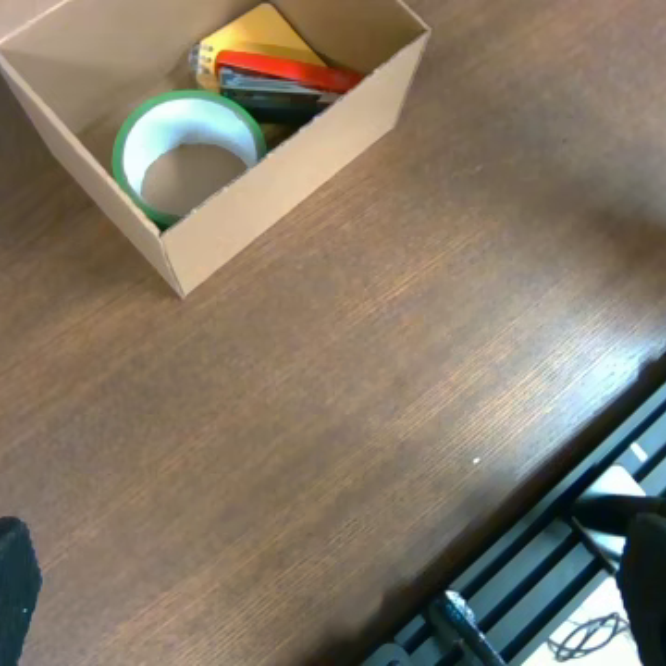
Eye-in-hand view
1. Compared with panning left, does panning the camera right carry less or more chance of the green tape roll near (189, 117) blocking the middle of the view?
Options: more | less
less
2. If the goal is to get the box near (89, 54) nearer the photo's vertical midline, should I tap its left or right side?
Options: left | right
left
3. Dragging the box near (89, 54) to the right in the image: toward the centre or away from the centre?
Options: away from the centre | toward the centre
toward the centre
